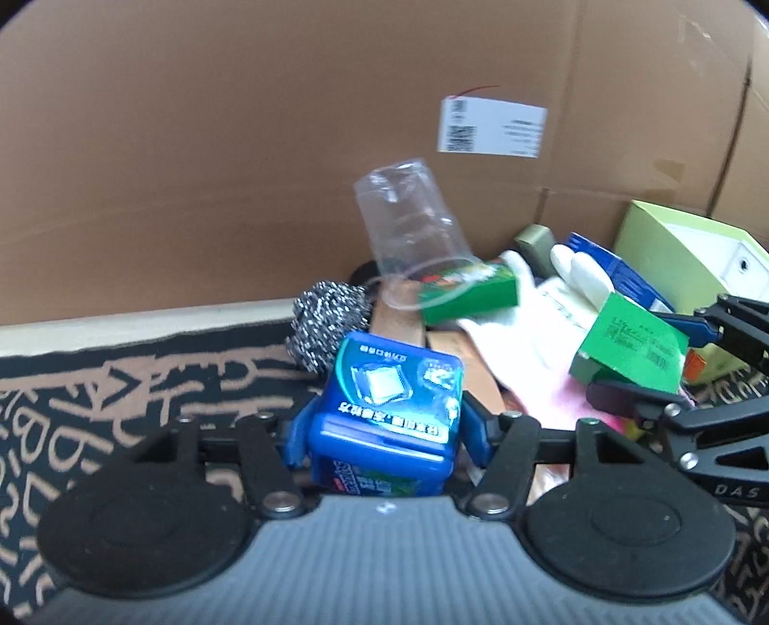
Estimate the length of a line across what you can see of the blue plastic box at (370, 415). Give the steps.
Physical size: about 4.9 cm
Edge pixels: (316, 405), (457, 432)
Size in pixels = sqrt((457 - 316)^2 + (432 - 405)^2) = 144 px
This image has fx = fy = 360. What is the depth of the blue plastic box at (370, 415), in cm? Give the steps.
Distance from the camera = focal length * physical size / size in pixels = 360 * 4.9 / 144 = 12.3 cm
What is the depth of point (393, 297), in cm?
22.7
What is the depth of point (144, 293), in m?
0.253
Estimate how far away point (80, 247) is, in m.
0.209
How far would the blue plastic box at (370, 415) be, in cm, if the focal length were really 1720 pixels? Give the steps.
Distance from the camera = focal length * physical size / size in pixels = 1720 * 4.9 / 144 = 58.5 cm
